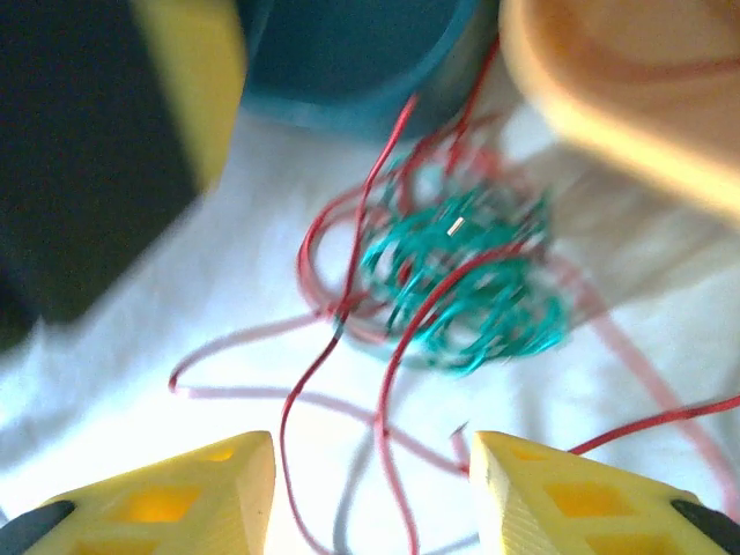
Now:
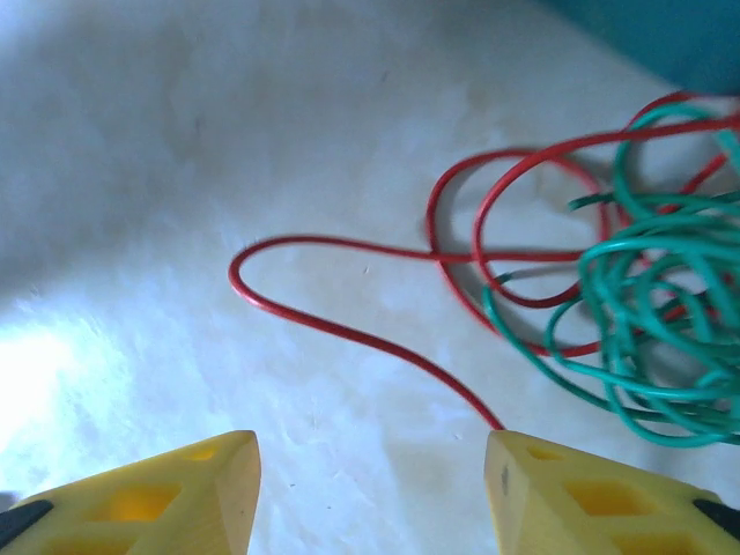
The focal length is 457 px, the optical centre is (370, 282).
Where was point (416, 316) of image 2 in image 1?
[312, 348]
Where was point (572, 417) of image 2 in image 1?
[430, 384]
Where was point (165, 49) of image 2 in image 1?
hidden
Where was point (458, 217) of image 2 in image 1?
[319, 273]
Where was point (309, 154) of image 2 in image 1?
[222, 264]
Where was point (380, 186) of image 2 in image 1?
[268, 270]
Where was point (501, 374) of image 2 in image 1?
[375, 369]
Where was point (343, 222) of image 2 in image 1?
[253, 301]
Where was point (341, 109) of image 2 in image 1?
[234, 229]
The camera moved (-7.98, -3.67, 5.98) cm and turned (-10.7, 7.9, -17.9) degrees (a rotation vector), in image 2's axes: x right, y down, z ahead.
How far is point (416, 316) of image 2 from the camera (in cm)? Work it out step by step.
In image 1: (312, 348)
Lens distortion: small
With the camera's turn undone = (312, 348) rotated by (10.7, -7.9, 17.9) degrees = (243, 233)
Disparity in x = 243 - 416 = -173 px
Pixels from centre = 243 - 370 = -127 px
Depth = (focal length × move right - pixels from centre × move ahead) / disparity = (457 × (-7.98) - (-127) × 5.98) / (-173) = (-3646.86 - (-759.46)) / (-173) = -2887.4 / (-173) = 16.7 cm
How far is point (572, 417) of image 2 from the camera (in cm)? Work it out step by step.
In image 1: (430, 384)
Lens distortion: small
With the camera's turn undone = (430, 384) rotated by (10.7, -7.9, 17.9) degrees = (347, 301)
Disparity in x = 347 - 572 = -225 px
Pixels from centre = 347 - 370 = -23 px
Depth = (focal length × move right - pixels from centre × move ahead) / disparity = (457 × (-7.98) - (-23) × 5.98) / (-225) = (-3646.86 - (-137.54)) / (-225) = -3509.32 / (-225) = 15.6 cm
